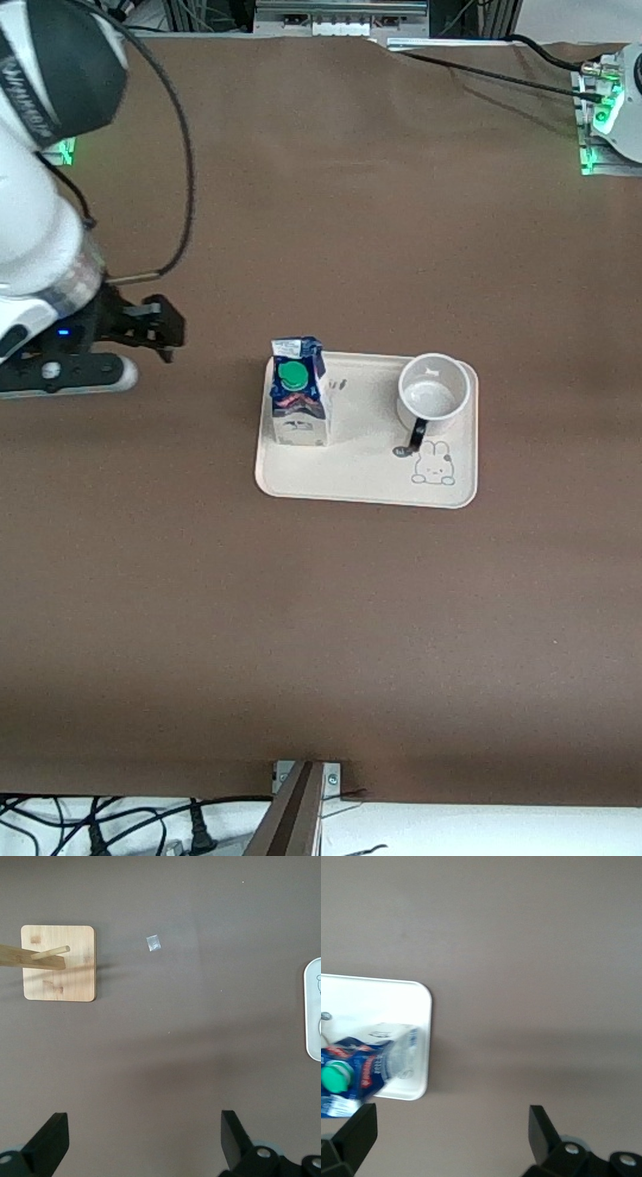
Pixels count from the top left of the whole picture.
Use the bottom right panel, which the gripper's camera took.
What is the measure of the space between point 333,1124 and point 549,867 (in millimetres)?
613

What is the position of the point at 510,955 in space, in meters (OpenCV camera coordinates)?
(0.048, -0.103, 0.436)

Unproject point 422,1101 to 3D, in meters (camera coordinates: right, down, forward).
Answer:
(-0.111, 0.159, 0.481)

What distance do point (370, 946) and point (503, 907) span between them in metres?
0.237

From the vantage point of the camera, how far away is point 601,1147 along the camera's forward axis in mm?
476

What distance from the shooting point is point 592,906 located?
42.0 centimetres

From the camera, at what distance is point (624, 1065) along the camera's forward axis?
45.3cm

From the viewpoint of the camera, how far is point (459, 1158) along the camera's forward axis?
493 millimetres

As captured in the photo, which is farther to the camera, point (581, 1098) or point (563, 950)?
point (581, 1098)

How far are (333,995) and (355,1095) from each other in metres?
0.258

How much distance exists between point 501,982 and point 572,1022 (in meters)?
0.140

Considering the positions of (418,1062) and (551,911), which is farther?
(418,1062)

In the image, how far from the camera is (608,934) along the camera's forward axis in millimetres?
424

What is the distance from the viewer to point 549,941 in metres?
0.430

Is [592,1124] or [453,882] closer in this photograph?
[453,882]

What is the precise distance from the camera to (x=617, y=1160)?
98mm

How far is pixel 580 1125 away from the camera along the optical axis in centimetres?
47.2
